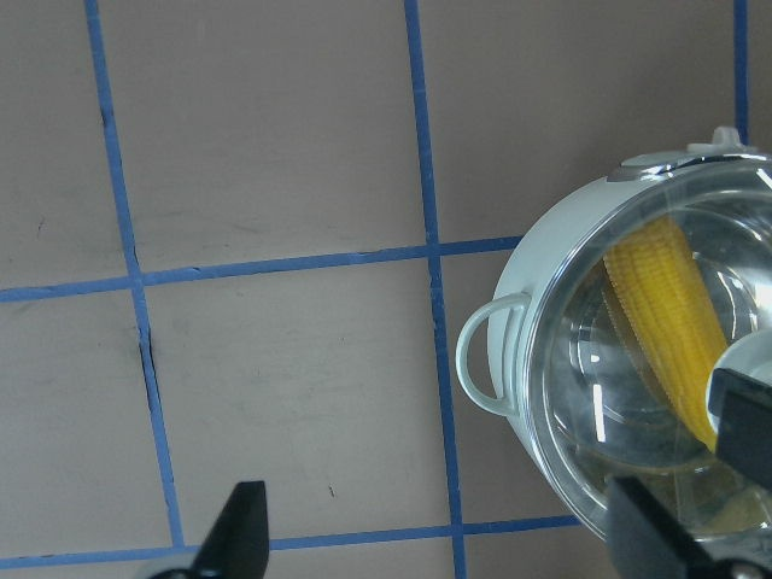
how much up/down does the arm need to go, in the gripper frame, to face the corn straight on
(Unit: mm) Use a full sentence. In the eye-in-hand camera, the up/down gap between the gripper's aim and the corn is 23 mm up.
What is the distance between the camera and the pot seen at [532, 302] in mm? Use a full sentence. The camera is separated from the pot by 324 mm.
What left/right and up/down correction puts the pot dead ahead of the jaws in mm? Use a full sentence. In the wrist camera view, aligning the jaws with the pot takes a move of 71 mm right and 34 mm up.
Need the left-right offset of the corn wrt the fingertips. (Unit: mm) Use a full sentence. The horizontal offset in the image from the tool tip to the corn is 164 mm right.
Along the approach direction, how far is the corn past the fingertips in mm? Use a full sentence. Looking down the gripper's axis, the fingertips are behind the corn by 193 mm.
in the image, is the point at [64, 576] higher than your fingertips No.
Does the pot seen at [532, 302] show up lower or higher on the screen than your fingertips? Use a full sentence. In the photo, the pot seen at [532, 302] appears higher than the fingertips.
